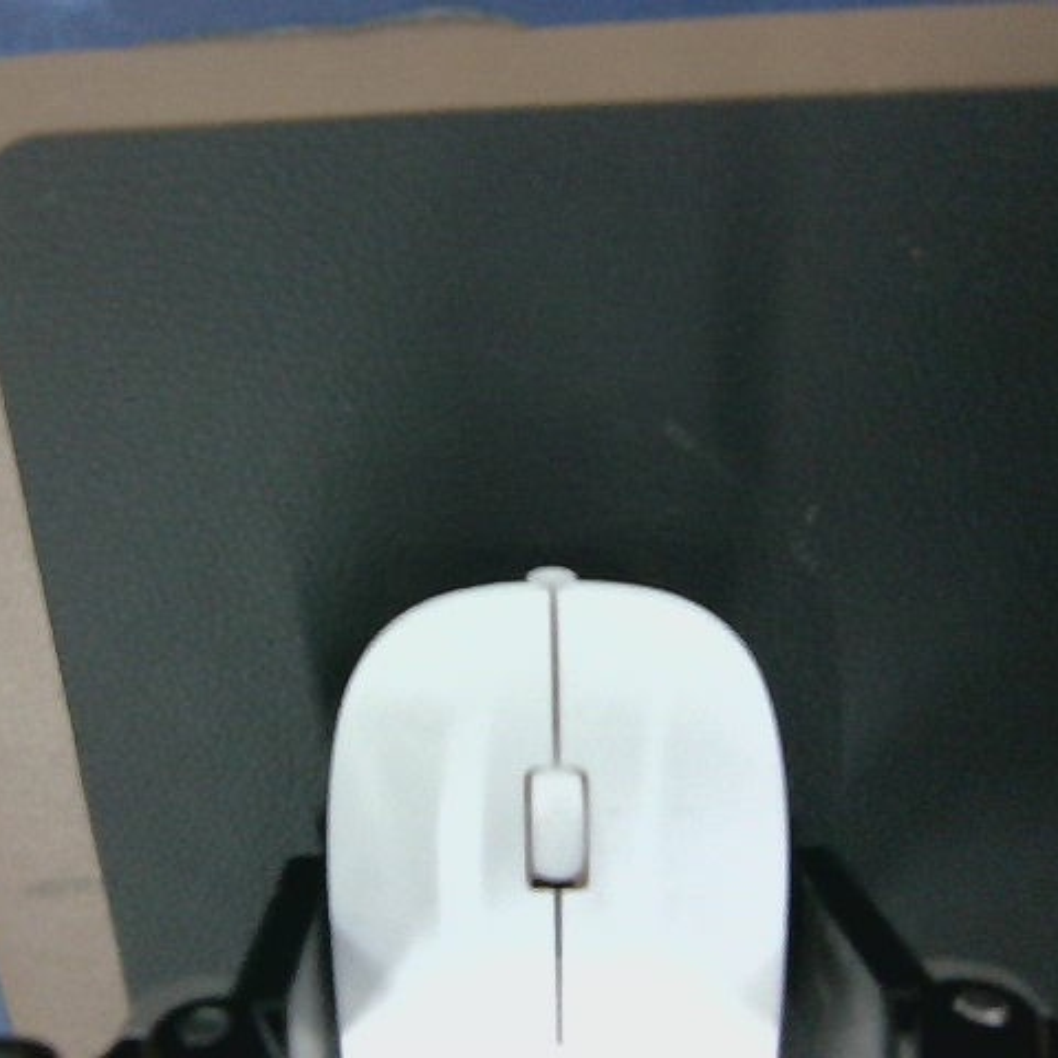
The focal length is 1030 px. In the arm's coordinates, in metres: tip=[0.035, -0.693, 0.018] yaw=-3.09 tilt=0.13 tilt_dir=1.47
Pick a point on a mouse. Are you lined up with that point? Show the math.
Mouse: at (556, 827)
Going straight down, the gripper lands at: (556, 898)
Error right in the picture: about -0.001 m
Error up in the picture: about 0.024 m
Picture right, in the arm's axes = (cos(yaw), sin(yaw)) = (cos(-3.09), sin(-3.09)) = (-0.999, -0.052)
Picture up, in the arm's axes = (-sin(yaw), cos(yaw)) = (0.052, -0.999)
Move = error right * picture right + error up * picture up = -0.001 * (-0.999, -0.052) + 0.024 * (0.052, -0.999) = (0.002, -0.024) m
Goal = tip + move = (0.035, -0.693) + (0.002, -0.024) = (0.037, -0.717) m
Distance to move = sqrt(0.002^2 + (-0.024)^2) = 0.024 m
Lined up (within 0.02 m)? 0.024 >= 0.02, so no
